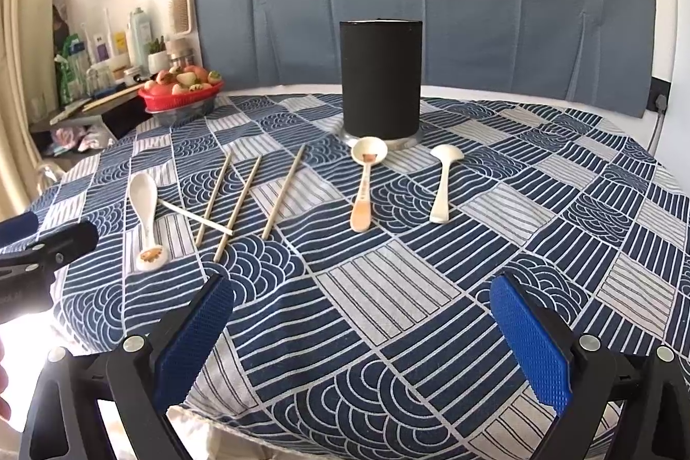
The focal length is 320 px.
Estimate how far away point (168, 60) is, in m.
0.688
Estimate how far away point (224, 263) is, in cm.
22.8
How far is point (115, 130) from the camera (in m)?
0.511
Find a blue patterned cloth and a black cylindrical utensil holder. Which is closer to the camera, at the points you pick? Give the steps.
Blue patterned cloth: at (365, 348), depth ≈ 16.6 cm
Black cylindrical utensil holder: at (379, 51), depth ≈ 34.0 cm
Depths: 16.6 < 34.0
Answer: blue patterned cloth
